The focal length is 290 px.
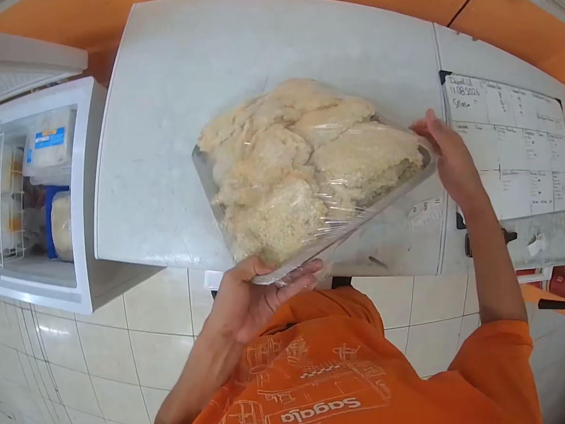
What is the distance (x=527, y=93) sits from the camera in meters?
0.62

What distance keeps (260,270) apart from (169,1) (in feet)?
2.33

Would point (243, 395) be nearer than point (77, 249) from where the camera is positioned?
Yes

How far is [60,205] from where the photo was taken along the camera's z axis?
0.91 m

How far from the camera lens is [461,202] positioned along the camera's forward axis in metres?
0.34

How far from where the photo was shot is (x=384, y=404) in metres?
0.23

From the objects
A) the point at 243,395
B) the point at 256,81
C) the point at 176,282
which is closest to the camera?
the point at 243,395

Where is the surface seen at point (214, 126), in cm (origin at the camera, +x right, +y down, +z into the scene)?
(-12.4, -15.7, 51.4)

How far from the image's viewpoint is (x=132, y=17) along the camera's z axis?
0.57 m

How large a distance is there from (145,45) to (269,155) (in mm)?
490

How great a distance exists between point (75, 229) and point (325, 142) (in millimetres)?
669

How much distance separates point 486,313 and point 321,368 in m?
0.26

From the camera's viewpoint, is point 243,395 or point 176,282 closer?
point 243,395

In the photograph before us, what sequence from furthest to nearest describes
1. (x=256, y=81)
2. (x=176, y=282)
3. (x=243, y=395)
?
(x=176, y=282) > (x=256, y=81) > (x=243, y=395)

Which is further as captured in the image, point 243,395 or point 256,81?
point 256,81

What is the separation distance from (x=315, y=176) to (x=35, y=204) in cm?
132.3

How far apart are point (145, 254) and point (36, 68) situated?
1.767 ft

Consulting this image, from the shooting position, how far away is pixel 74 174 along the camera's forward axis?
0.64 m

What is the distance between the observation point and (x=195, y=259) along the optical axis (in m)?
0.60

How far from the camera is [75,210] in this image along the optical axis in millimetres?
636

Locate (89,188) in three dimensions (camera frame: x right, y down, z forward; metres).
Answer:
(-0.493, -0.061, 0.634)

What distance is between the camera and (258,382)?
286 mm

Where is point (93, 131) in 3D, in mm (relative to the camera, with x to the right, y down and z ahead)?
(-494, -211, 633)
